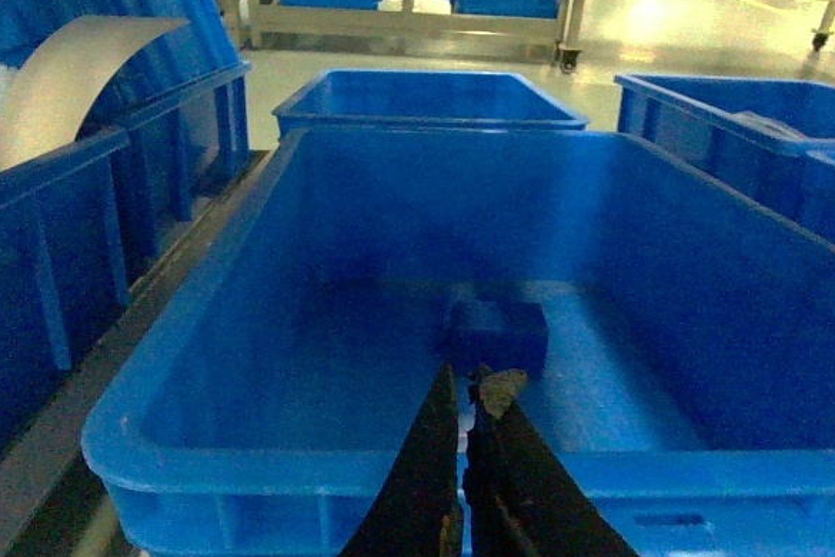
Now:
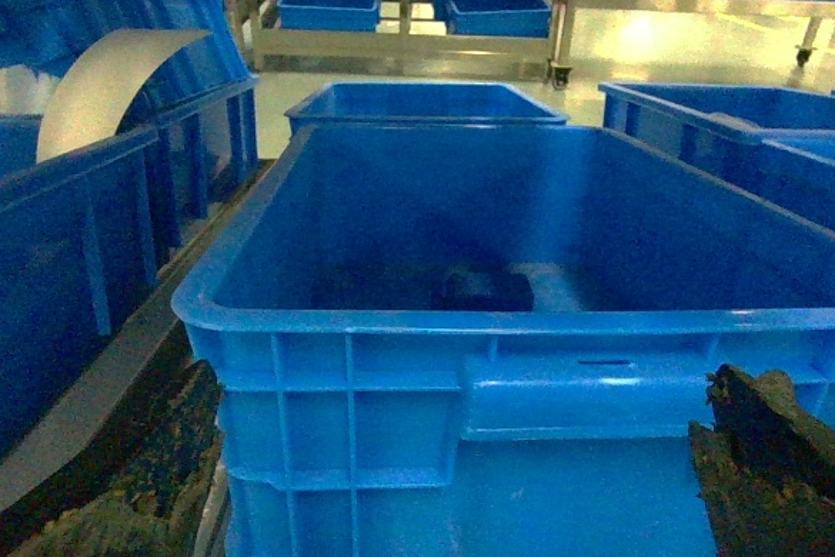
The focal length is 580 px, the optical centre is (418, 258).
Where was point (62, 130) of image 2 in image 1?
[14, 135]
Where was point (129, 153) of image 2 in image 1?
[90, 162]
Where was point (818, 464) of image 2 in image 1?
on the gripper
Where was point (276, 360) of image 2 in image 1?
[223, 522]
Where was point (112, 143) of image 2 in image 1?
[69, 153]
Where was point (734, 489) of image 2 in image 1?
on the gripper
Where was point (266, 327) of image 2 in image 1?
[209, 487]
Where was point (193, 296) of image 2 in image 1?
[113, 423]
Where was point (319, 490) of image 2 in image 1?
out of view
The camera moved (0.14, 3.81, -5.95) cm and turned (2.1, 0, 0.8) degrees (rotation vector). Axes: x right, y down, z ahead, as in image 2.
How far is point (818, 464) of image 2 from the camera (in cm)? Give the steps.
In image 1: it moves with the camera, so can't triangulate
Depth by eye ≈ 7.5 cm
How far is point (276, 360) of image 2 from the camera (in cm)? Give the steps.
In image 1: (223, 522)
Lens distortion: small
Without the rotation = (223, 522) rotated by (-2.1, 0, -0.8) degrees = (223, 551)
Disparity in y = 551 − 360 = 191 px
Pixels from centre = 551 − 258 = 293 px
Depth = (focal length × move down − pixels from centre × move ahead) ÷ disparity = (580 × 3.81 − 293 × (-5.95)) ÷ 191 = (2209.8 − (-1743.35)) ÷ 191 = 3953.15 ÷ 191 = 20.7 cm
